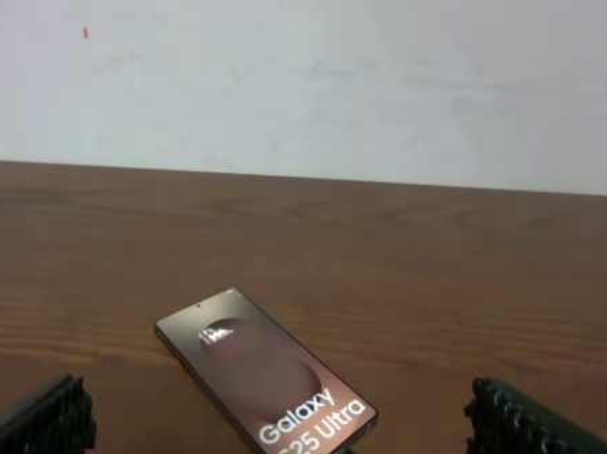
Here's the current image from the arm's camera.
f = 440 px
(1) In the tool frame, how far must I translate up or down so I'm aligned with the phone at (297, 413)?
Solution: 5.8 in down
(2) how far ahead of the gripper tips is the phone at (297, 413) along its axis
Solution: around 5.3 in
